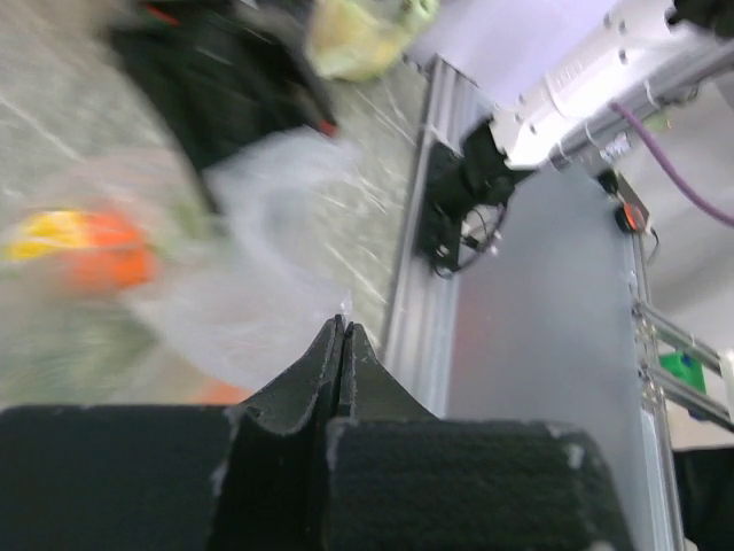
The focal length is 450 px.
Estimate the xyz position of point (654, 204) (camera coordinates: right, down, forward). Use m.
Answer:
(0.710, -0.180, 1.093)

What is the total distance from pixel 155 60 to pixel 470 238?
1.646 feet

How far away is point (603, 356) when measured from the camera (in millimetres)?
721

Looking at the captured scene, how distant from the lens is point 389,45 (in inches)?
21.67

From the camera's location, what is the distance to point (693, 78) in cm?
59.3

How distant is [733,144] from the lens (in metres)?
0.983

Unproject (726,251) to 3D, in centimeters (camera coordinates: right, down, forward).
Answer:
(103.3, -7.5, 126.9)

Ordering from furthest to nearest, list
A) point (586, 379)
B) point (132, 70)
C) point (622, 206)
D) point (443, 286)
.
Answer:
1. point (622, 206)
2. point (586, 379)
3. point (443, 286)
4. point (132, 70)

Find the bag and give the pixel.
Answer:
[265,254]

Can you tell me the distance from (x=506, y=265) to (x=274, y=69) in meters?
0.531

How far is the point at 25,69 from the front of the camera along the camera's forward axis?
391mm

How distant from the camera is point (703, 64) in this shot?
579 millimetres

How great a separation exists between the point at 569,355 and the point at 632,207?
0.432 m

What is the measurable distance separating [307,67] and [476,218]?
467mm

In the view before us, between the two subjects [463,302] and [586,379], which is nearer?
[463,302]

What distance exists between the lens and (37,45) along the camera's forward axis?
403mm

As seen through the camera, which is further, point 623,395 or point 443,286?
point 623,395

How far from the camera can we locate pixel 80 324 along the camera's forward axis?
0.331 m
